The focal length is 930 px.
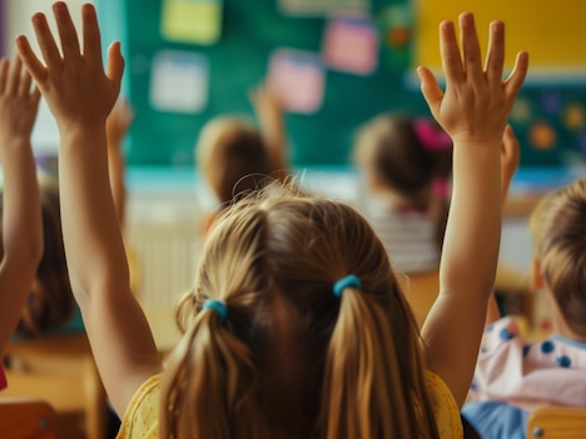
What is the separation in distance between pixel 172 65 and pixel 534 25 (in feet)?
5.93

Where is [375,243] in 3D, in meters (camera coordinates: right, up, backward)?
(0.10, -0.03, -1.09)

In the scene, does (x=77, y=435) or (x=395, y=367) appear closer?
(x=395, y=367)

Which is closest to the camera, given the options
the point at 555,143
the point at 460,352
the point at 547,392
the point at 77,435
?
the point at 460,352

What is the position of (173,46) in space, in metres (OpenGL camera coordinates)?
(-0.56, 0.81, -4.37)

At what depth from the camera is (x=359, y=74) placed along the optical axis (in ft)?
15.0

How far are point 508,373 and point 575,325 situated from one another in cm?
15

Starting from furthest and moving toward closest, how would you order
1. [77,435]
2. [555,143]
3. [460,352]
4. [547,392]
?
[555,143] → [77,435] → [547,392] → [460,352]

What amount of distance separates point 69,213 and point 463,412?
0.91 meters

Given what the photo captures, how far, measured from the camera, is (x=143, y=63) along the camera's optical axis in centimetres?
435

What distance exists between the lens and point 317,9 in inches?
176

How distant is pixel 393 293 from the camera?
1083 mm

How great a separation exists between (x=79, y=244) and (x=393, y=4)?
3.56 meters

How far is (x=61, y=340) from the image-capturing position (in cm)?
239

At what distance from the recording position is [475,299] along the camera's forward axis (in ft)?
4.06

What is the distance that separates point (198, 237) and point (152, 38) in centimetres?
95

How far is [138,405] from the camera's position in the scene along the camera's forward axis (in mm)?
1140

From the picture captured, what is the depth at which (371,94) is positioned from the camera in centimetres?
460

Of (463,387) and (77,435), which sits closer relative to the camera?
(463,387)

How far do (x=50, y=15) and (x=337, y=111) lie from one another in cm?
141

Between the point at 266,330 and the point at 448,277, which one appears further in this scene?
the point at 448,277

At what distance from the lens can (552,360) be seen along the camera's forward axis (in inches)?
65.6

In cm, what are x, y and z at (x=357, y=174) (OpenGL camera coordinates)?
(32, 22, -456)
